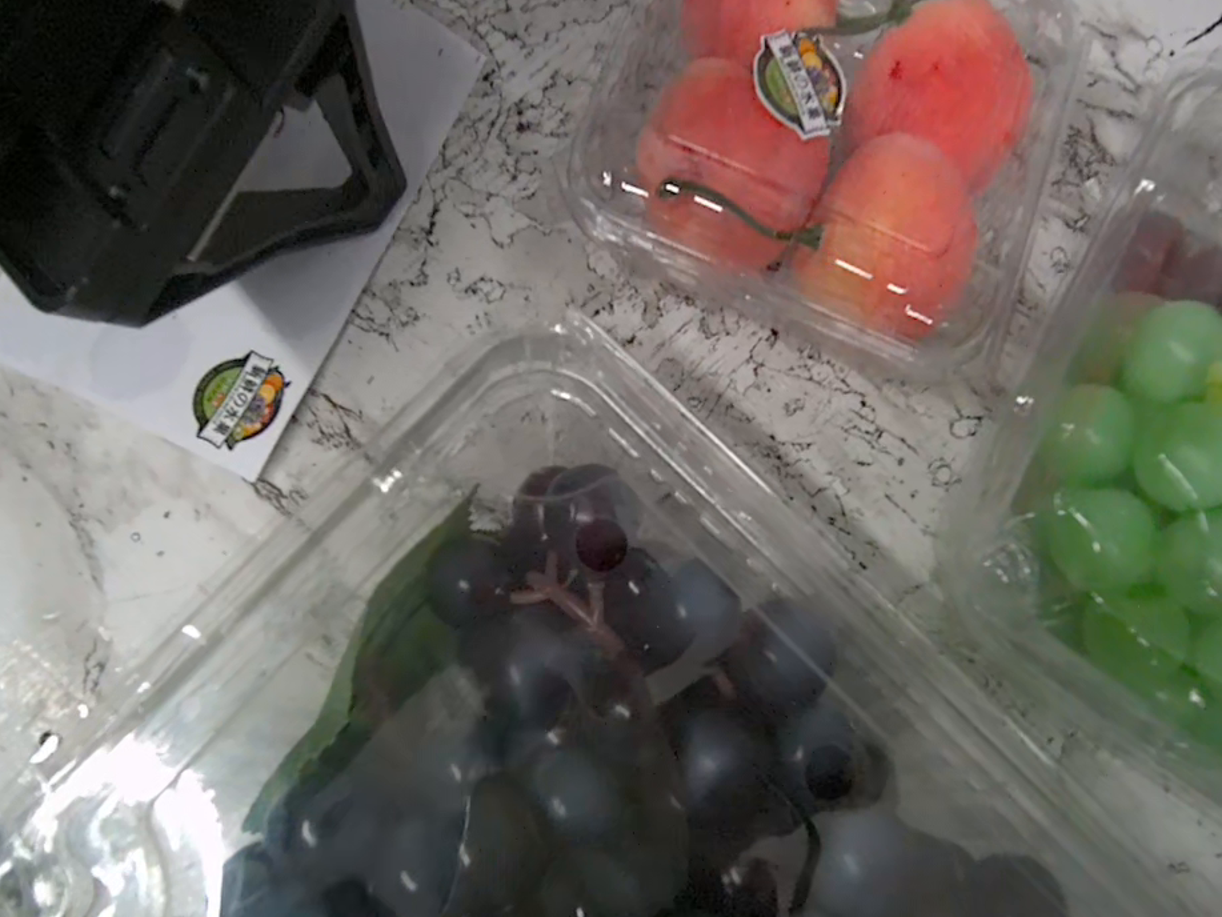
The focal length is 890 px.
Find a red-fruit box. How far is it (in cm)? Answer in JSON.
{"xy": [814, 140], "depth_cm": 20.1}
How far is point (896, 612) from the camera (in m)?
0.222
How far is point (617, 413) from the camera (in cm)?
22.6
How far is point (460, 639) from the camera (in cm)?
15.4
